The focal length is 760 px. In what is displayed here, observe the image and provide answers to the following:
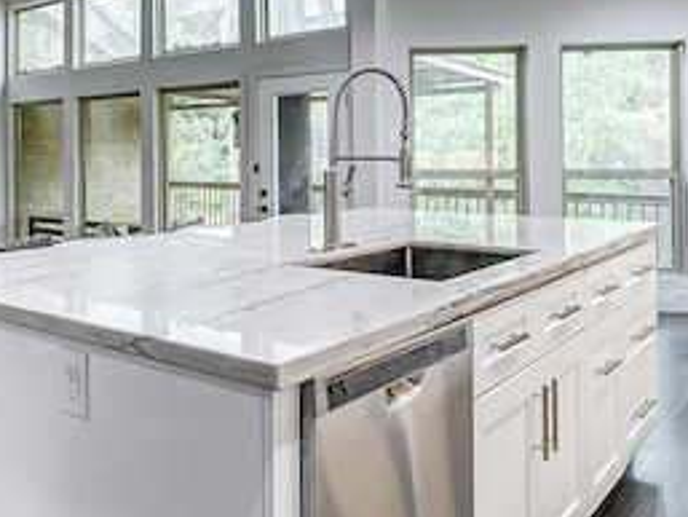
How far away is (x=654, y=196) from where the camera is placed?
647 cm

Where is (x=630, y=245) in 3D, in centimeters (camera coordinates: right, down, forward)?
(94, -7, 295)

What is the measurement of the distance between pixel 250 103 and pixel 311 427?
214 inches

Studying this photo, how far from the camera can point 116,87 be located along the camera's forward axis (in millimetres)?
7095

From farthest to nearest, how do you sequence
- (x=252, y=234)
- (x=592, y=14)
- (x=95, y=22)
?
(x=95, y=22)
(x=592, y=14)
(x=252, y=234)

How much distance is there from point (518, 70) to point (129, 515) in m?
5.58

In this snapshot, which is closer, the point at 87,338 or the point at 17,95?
the point at 87,338

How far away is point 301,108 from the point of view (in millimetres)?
6337

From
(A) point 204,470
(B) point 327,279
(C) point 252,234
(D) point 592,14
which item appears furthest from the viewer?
(D) point 592,14

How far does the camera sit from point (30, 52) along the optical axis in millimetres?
7620

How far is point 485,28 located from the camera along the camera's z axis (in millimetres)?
6113

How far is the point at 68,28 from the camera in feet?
23.8

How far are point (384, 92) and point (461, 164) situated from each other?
3.01ft

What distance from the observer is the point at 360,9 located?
5.83m

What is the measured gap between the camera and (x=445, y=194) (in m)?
6.44

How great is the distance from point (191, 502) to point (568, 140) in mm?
5628

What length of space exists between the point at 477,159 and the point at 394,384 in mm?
5117

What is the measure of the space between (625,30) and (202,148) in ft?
11.5

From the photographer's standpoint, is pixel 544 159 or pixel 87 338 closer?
pixel 87 338

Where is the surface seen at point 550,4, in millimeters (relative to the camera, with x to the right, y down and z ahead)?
(1506, -1963, 6120)

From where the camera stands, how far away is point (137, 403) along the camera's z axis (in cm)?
129

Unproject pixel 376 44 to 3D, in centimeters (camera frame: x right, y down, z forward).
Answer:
(22, -163, 580)

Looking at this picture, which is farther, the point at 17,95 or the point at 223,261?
the point at 17,95
